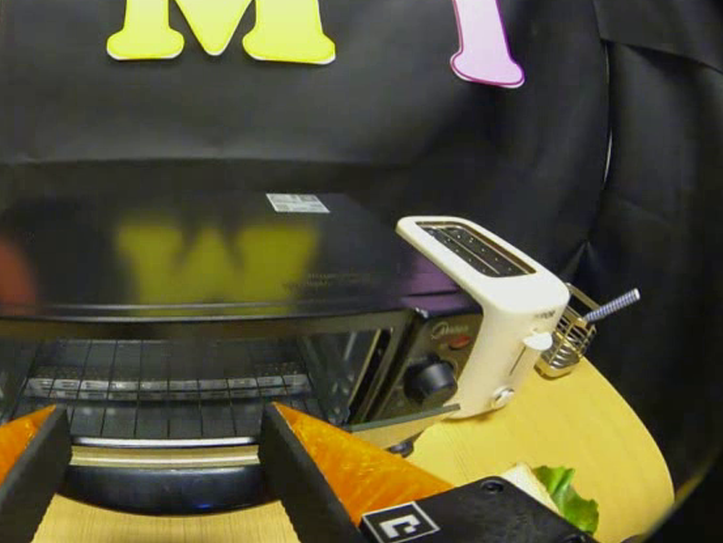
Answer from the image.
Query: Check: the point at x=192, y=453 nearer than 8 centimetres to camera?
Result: No.
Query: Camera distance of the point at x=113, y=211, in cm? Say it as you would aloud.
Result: Twenty-seven centimetres.
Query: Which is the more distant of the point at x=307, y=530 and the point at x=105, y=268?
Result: The point at x=105, y=268.
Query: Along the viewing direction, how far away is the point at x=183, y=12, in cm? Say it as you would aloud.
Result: Forty-five centimetres.
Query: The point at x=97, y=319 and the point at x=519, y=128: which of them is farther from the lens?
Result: The point at x=519, y=128.
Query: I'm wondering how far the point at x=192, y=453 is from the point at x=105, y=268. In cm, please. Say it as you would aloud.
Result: Thirteen centimetres.
